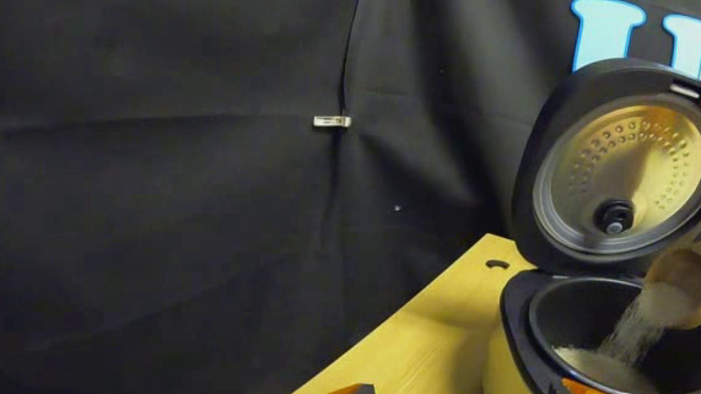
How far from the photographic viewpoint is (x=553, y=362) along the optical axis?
24.6 centimetres

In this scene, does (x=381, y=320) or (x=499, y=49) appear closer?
(x=499, y=49)

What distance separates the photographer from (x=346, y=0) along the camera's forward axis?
2.752 ft

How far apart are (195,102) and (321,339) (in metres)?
0.788

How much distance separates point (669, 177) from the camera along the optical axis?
0.298 meters

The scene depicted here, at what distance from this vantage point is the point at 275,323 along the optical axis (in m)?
0.931

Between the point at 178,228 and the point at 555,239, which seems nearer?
the point at 555,239

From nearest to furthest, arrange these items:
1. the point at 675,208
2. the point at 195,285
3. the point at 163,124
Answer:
the point at 675,208 < the point at 163,124 < the point at 195,285

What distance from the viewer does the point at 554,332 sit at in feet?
1.175

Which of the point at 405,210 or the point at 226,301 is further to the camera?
the point at 405,210

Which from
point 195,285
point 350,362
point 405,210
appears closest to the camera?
point 350,362

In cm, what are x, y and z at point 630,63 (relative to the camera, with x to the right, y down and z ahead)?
(22.3, -13.4, 24.9)

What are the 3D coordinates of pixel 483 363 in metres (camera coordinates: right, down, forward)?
(0.158, 0.244, 0.439)

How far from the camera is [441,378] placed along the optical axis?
1.376 ft

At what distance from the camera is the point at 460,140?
861 millimetres

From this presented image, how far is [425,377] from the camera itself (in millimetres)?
422

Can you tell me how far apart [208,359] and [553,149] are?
831 mm

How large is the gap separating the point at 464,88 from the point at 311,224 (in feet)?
1.670

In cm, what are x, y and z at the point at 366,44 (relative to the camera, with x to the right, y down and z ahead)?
(1.9, -41.7, 89.5)

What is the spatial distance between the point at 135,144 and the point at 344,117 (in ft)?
1.643

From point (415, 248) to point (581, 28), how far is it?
728 millimetres

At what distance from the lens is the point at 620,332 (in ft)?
1.122

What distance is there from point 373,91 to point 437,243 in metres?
0.458
